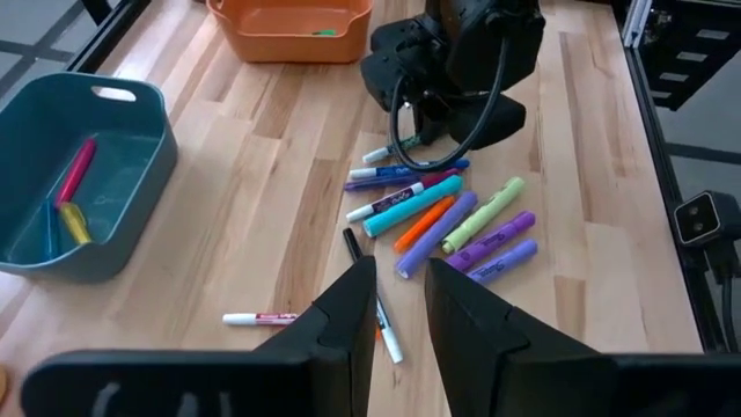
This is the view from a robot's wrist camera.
Is the list [the yellow marker at (71, 212), the white cap at (364, 212)] already sorted by image x from smallest to largest, with x growing rightward?
Yes
Which half of the photo would you search to find the yellow marker at (71, 212), right or left?
Left
Suppose the robot spins its wrist half a turn around the camera's viewing axis. Would the green marker at (503, 197) then appear left or right of the blue marker at (366, 172)?
Left
If this photo were mirrored horizontally, would the green marker at (503, 197) appear to the left or right of the white cap at (364, 212)?
Left
